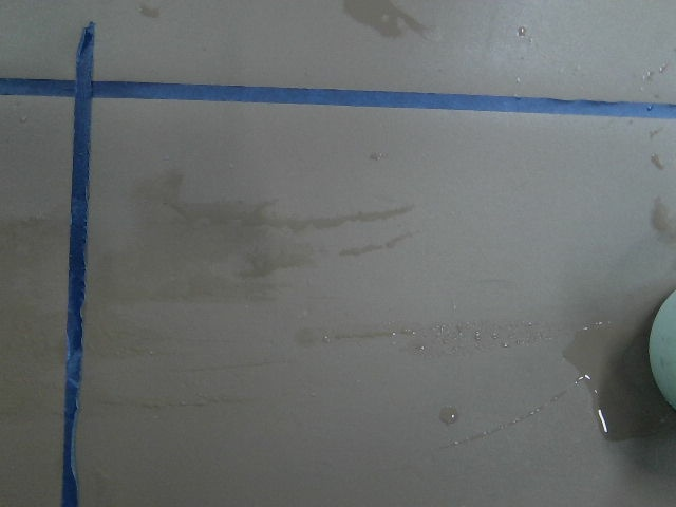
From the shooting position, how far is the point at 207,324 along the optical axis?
0.299 metres

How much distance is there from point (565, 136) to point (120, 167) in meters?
0.279

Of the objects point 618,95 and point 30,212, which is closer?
point 30,212

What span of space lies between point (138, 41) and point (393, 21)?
0.517 feet

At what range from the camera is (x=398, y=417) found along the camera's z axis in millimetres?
305

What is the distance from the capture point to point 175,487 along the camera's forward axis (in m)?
0.295

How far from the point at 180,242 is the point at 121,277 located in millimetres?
40

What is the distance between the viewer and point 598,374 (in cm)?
31.4

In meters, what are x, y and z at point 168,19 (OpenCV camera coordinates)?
(-0.104, -0.145, 0.301)

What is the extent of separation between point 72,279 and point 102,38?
0.147 m

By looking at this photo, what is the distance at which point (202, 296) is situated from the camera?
11.77 inches

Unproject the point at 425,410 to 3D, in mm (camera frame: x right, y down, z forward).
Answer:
(54, 96, 306)

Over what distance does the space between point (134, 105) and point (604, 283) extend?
0.315 m

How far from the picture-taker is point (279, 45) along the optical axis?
0.305 meters

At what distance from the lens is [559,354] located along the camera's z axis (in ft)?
1.025

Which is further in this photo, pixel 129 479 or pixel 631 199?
pixel 631 199

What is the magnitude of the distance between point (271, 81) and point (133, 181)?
0.341ft

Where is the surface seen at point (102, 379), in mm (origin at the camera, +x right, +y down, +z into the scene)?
(-141, 74, 294)

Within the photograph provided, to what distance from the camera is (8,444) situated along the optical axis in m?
0.290

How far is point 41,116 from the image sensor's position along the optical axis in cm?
29.5
